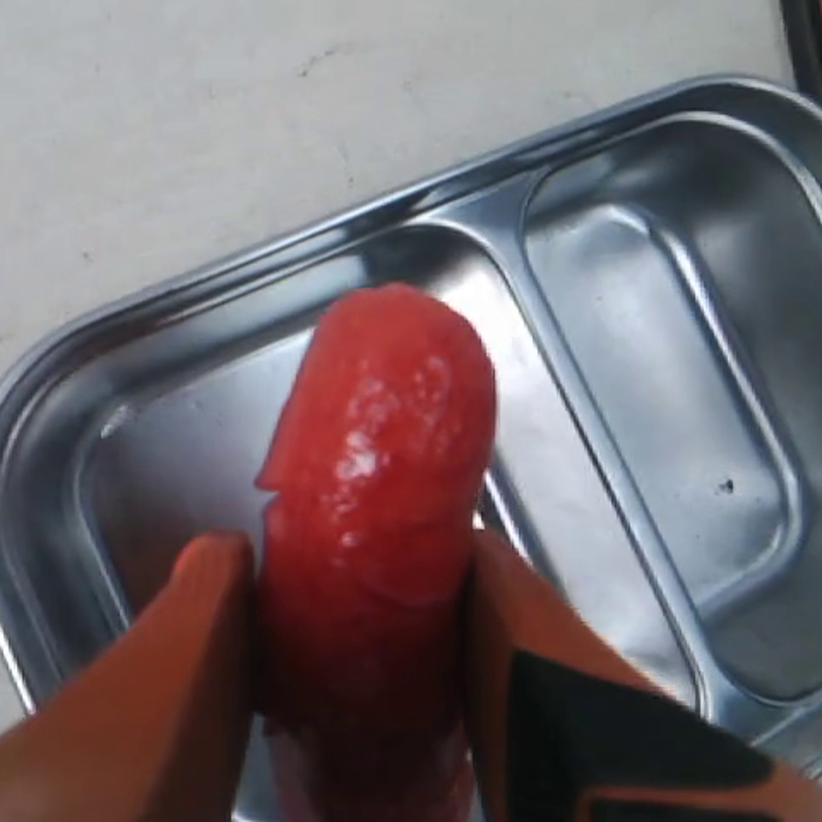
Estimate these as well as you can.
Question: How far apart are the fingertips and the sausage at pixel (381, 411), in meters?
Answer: That's about 0.039 m.

